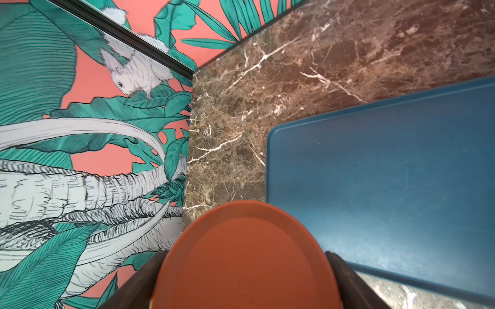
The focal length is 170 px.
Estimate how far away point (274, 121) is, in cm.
44.1
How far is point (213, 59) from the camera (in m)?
0.65
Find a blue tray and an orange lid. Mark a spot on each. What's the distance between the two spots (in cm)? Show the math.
Blue tray: at (380, 173), depth ≈ 29.1 cm
Orange lid: at (246, 259), depth ≈ 7.6 cm
Difference across the image ≈ 22.9 cm
Depth difference = 29.1 − 7.6 = 21.5 cm
Distance = √(difference across the image² + depth difference²) = √(22.9² + 21.5²) = 31.4 cm
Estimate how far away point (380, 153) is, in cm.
29.5
